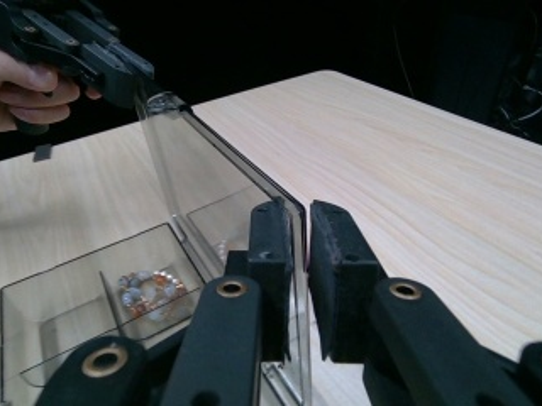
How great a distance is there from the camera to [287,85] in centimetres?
65.1

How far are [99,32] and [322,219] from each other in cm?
23.3

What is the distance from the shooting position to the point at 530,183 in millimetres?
384

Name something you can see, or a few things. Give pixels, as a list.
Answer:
- lid (214, 188)

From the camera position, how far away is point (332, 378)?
9.09 inches

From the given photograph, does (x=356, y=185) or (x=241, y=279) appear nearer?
(x=241, y=279)

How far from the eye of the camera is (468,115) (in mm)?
1353

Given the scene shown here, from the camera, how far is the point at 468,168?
0.410 meters

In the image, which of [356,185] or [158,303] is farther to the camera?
[356,185]

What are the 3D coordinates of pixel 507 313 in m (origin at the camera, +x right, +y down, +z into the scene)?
(0.166, 0.078, 0.261)

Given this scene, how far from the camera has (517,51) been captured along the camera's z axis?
3.907ft

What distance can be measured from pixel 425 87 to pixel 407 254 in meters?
1.301

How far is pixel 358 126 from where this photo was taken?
507mm

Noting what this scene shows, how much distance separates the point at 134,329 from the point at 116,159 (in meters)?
0.274

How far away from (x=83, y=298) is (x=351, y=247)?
266 millimetres

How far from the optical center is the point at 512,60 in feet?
3.923

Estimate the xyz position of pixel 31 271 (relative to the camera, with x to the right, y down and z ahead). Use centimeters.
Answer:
(-21.1, 6.0, 31.7)

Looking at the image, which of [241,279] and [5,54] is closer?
[241,279]
